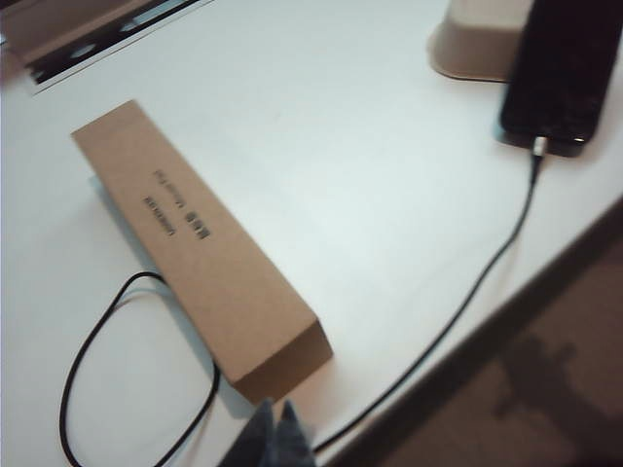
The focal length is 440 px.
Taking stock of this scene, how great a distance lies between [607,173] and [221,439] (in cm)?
38.2

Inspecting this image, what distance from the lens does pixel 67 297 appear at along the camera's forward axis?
1.268 feet

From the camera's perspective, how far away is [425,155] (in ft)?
1.390

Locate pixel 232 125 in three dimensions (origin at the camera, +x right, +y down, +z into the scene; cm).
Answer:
(-9.5, -11.9, 48.0)

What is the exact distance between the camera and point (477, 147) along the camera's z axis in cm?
42.0

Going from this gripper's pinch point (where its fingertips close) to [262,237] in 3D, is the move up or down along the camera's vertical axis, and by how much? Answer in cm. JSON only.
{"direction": "up", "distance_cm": 3.5}

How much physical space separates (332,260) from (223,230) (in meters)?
0.099

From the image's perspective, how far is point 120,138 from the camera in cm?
39.0

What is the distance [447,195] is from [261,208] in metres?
0.170

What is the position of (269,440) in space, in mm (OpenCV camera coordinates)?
(-10, 41, 88)

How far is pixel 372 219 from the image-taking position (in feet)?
1.284

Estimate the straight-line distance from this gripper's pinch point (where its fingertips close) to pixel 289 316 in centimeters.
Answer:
18.4

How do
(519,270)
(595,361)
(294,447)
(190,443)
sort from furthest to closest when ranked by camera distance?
(595,361)
(519,270)
(190,443)
(294,447)

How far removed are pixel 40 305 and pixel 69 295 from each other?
0.026 meters

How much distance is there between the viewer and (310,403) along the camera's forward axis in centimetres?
31.3

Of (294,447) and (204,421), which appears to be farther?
(204,421)

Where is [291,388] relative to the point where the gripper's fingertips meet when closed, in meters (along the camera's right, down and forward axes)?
(-0.011, 0.072, 0.222)

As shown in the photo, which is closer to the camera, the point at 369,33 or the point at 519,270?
the point at 519,270

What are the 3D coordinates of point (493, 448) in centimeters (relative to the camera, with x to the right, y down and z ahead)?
(36.7, 45.2, 94.2)

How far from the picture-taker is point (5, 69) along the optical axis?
0.592m

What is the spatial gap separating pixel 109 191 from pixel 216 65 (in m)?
0.251

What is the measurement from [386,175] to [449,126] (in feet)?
0.281

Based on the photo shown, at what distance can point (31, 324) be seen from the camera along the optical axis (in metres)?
0.376

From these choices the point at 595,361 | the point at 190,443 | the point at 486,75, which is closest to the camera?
the point at 190,443

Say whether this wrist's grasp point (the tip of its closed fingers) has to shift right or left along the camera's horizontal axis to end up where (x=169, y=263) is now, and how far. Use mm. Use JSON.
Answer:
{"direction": "left", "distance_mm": 97}

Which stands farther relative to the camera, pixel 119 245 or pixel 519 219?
pixel 119 245

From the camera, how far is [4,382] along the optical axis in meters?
0.350
